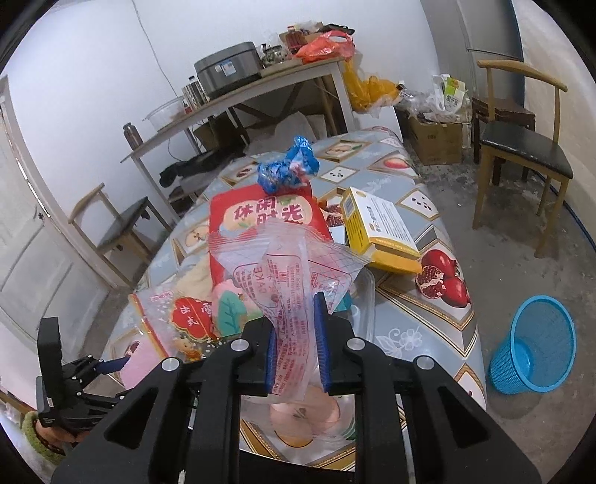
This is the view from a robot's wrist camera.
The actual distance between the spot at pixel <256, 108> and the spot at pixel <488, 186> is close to 1733 mm.
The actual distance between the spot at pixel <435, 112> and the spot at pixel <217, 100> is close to 1213 mm.
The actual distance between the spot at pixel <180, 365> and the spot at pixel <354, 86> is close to 1742 mm.
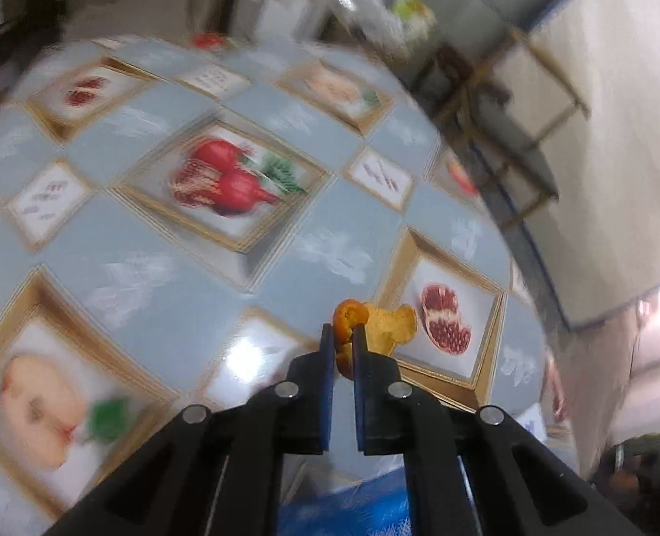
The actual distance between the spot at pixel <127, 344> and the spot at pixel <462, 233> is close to 302 mm.
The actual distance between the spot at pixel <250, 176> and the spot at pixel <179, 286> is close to 102 mm.
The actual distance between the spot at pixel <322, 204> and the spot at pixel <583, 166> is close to 1468 mm.
